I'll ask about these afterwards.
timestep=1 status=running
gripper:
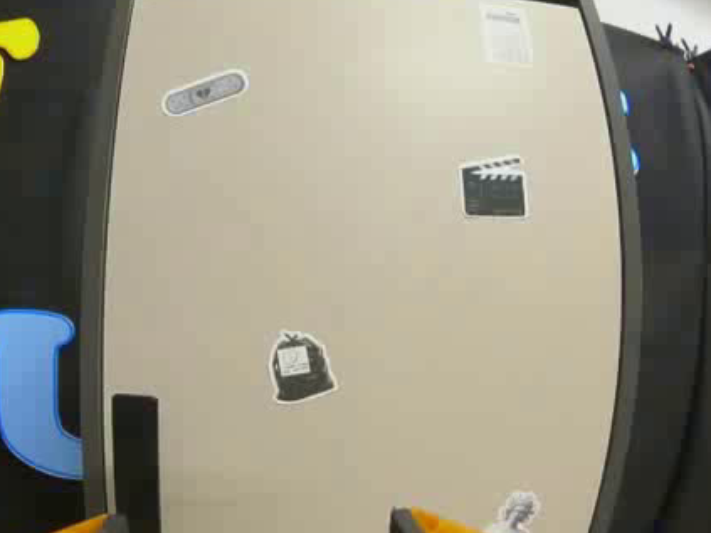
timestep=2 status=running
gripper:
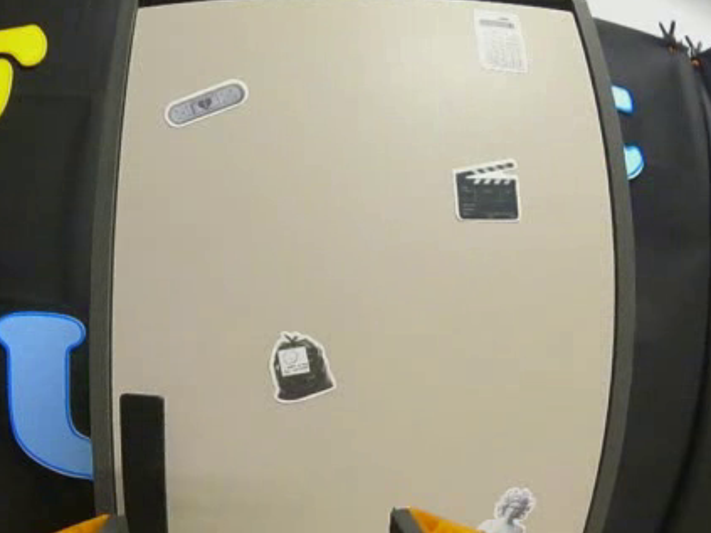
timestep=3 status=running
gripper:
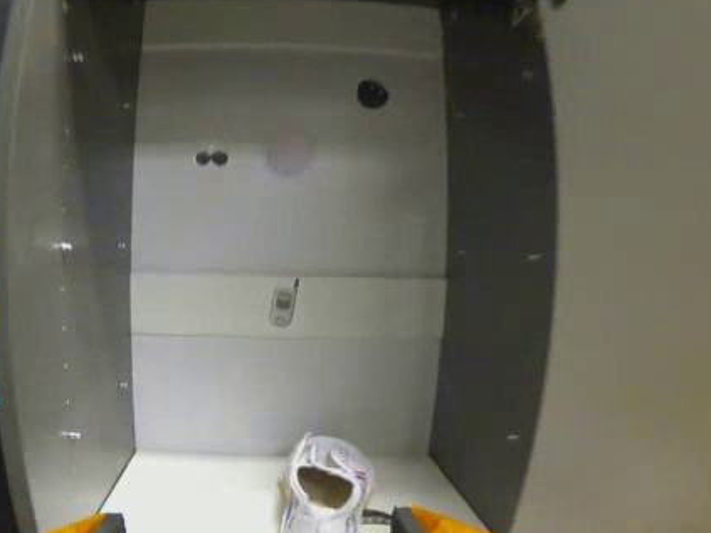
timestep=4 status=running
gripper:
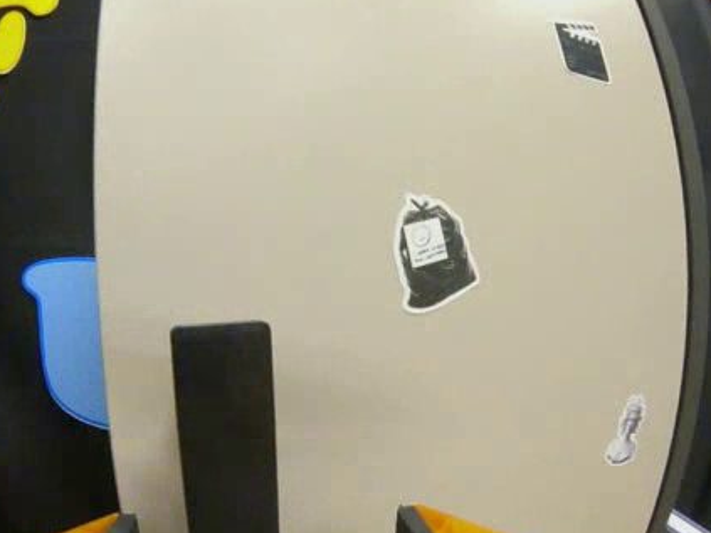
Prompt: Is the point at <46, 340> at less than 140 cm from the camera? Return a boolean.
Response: True

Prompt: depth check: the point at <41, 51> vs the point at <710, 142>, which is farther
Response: The point at <710, 142>.

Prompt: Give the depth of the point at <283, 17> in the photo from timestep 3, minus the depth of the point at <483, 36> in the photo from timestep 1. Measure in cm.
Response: 22.8 cm.

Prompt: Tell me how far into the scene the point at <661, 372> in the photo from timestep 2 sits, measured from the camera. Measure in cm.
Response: About 92.2 cm.

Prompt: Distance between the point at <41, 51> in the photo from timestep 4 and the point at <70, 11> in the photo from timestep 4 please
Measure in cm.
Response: About 8.9 cm.

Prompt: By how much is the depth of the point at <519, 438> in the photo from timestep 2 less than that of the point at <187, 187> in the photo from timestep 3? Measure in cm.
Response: 23.2 cm.

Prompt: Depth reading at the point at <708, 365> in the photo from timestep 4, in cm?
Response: About 89.4 cm.

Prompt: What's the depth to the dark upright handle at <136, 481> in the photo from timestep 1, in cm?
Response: About 32.0 cm.

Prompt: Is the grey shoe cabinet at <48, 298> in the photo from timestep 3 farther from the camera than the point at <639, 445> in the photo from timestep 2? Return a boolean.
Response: False

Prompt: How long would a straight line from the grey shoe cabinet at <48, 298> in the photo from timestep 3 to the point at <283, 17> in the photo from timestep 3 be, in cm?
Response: About 46.6 cm.

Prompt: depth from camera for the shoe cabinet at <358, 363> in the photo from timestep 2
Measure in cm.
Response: About 34.8 cm.

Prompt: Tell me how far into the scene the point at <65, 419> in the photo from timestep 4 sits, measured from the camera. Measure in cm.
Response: About 68.0 cm.

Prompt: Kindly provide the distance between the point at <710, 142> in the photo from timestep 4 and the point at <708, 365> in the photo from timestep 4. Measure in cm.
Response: About 48.5 cm.

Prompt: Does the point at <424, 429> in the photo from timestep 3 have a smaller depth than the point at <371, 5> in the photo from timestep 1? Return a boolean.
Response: False

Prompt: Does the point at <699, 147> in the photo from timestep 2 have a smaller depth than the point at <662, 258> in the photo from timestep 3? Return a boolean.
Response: False

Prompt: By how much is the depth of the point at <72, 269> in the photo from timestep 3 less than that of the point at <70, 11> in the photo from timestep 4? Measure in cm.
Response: 31.5 cm.

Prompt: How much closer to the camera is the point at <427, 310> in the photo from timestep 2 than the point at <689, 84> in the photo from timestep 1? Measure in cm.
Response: 63.5 cm.

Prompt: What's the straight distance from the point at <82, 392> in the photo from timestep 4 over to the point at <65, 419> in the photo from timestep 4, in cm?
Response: About 6.0 cm.

